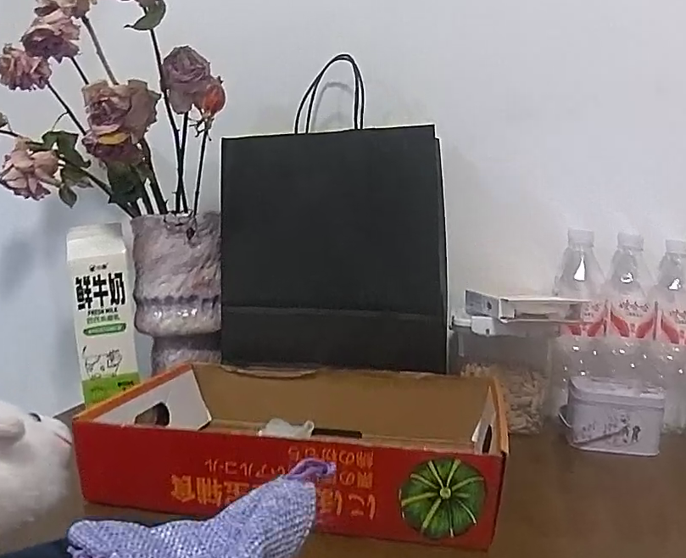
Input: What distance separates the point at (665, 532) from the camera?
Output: Depth: 41.8 cm.
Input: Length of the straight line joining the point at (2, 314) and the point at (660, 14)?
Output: My estimate is 106.9 cm.
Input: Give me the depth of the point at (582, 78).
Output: Close to 71.3 cm.
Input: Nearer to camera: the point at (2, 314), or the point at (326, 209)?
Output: The point at (326, 209).
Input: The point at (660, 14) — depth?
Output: 68.1 cm or so.
